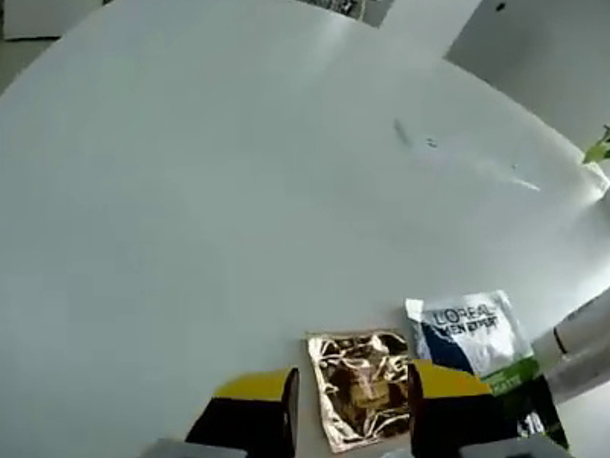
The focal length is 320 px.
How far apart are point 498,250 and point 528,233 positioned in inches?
3.68

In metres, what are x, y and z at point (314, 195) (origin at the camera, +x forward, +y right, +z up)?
(0.226, 0.006, 0.023)

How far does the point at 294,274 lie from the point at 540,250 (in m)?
0.308

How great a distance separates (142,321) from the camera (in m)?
0.134

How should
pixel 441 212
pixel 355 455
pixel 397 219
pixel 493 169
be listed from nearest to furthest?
pixel 355 455 < pixel 397 219 < pixel 441 212 < pixel 493 169

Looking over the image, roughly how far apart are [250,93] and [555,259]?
1.308ft

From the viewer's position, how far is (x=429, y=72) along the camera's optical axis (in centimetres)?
59.8

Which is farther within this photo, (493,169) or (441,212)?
(493,169)

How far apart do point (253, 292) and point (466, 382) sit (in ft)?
0.371

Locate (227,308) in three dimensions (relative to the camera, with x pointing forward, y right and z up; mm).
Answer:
(155, -39, -39)

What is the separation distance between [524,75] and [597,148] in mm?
1930

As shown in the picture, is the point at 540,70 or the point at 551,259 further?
the point at 540,70

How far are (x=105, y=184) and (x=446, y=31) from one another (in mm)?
2745

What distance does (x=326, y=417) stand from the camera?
13.4 centimetres

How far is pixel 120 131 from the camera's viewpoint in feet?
0.644

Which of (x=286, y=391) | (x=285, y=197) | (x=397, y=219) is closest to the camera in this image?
(x=286, y=391)

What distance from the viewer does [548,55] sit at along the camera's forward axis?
1.778 metres

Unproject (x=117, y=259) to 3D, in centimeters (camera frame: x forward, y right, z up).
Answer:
(14.7, -9.8, -1.6)

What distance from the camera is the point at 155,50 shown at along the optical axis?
27.4 centimetres

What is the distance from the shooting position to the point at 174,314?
0.143m

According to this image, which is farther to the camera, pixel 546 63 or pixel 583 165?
pixel 546 63

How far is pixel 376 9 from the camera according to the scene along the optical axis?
80.14 inches

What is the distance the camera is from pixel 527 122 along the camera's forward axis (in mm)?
761
